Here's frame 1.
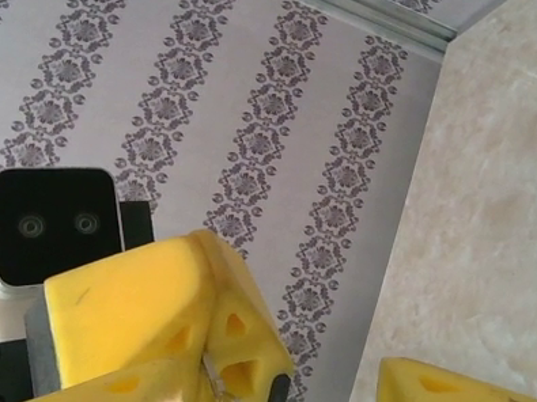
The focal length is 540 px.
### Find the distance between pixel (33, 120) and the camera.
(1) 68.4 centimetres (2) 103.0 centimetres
(1) 68.4 centimetres

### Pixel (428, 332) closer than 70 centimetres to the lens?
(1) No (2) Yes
(2) Yes

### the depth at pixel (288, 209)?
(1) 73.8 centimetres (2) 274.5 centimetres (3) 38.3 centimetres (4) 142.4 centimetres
(1) 73.8 centimetres

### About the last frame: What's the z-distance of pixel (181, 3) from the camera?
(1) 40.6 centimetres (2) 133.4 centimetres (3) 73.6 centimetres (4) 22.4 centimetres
(3) 73.6 centimetres

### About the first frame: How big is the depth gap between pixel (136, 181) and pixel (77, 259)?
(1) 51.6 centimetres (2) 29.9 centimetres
(1) 51.6 centimetres

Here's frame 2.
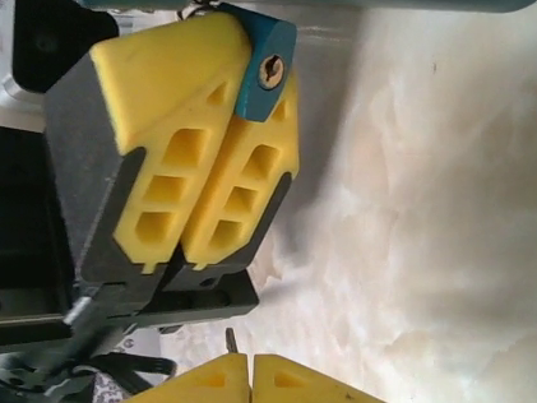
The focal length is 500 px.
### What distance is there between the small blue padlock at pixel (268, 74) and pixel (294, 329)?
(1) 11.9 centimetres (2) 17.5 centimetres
(1) 11.9 centimetres

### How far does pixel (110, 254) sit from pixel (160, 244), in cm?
1.3 centimetres

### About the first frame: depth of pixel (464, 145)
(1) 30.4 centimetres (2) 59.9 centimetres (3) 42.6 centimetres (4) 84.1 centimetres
(2) 59.9 centimetres

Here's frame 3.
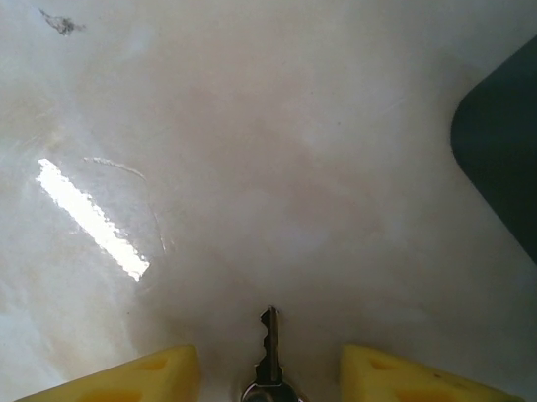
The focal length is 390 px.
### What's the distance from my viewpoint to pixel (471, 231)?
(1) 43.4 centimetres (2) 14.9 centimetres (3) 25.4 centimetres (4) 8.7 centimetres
(4) 8.7 centimetres

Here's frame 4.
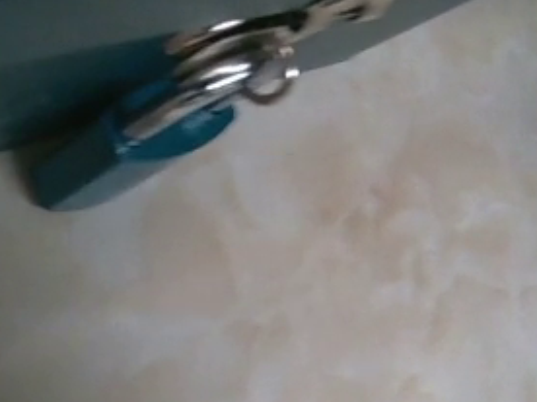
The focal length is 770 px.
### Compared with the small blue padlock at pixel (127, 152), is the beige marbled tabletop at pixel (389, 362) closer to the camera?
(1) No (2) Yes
(1) No

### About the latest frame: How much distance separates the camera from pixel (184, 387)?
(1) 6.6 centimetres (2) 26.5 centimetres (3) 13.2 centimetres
(3) 13.2 centimetres

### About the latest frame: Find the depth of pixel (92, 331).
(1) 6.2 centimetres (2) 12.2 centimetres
(2) 12.2 centimetres

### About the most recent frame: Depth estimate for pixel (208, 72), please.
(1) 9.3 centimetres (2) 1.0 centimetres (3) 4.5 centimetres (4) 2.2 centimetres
(1) 9.3 centimetres

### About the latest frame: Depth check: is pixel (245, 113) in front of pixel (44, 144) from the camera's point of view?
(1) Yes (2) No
(2) No

